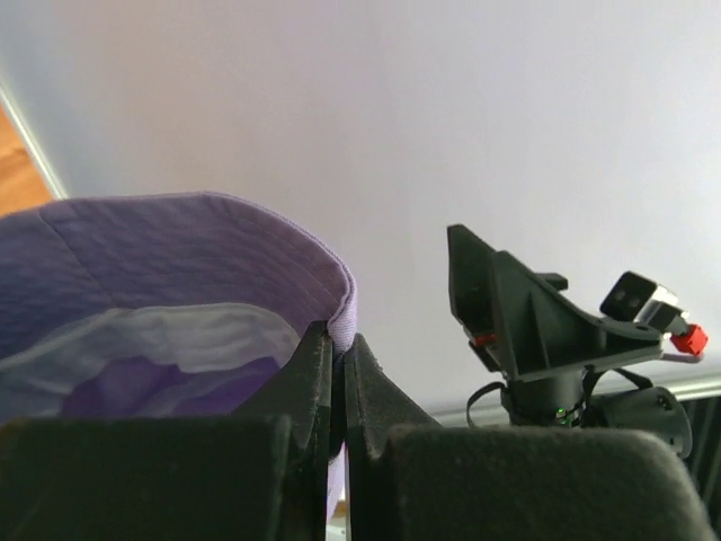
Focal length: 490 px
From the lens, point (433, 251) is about 68 cm away.
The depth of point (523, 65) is 55 cm.
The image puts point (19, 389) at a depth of 17 cm.
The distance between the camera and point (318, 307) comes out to 15 cm.
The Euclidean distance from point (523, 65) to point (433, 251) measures 25 cm.
